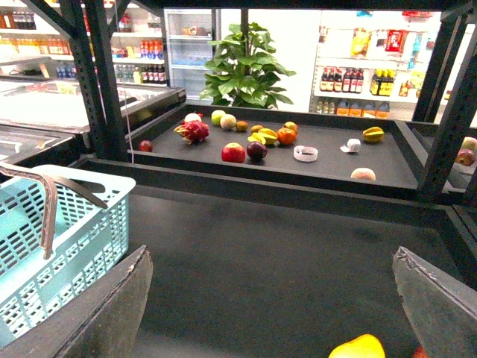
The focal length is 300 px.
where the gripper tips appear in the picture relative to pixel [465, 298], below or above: Above.
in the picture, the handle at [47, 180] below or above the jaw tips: Above.
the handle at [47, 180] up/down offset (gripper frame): Down 139mm.
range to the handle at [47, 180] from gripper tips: 429mm.
